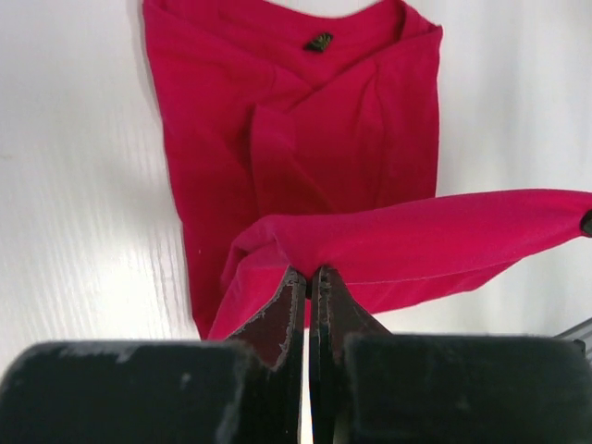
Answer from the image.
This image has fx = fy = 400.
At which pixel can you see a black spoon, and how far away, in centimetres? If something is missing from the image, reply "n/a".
n/a
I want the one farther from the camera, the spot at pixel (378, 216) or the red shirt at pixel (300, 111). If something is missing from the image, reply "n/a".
red shirt at pixel (300, 111)
